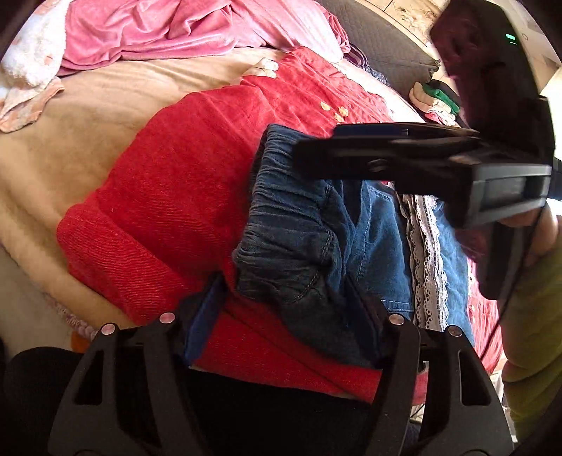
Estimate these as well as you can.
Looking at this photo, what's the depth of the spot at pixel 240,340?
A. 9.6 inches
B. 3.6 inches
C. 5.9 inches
B
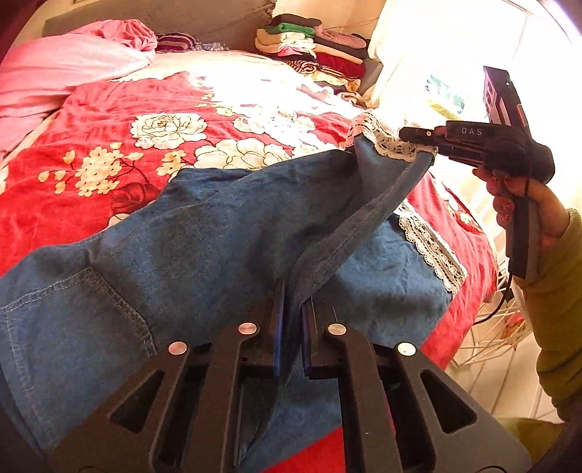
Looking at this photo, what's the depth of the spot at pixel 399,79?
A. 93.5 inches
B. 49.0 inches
B
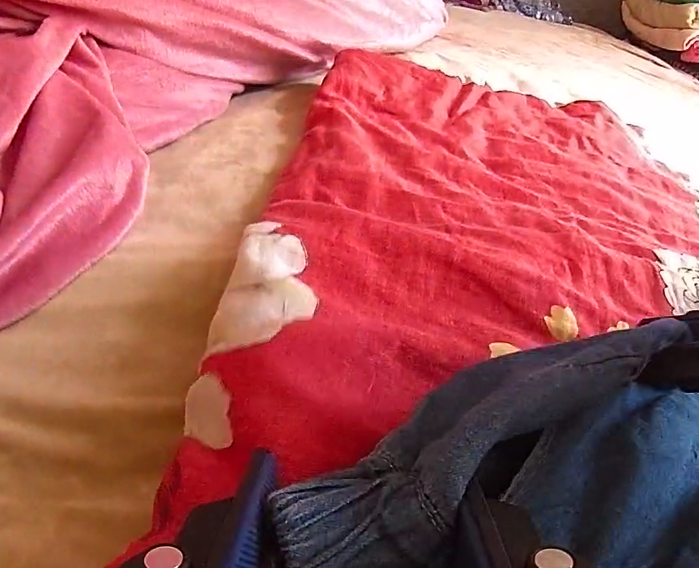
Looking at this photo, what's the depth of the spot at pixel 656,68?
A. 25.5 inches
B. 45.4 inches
B
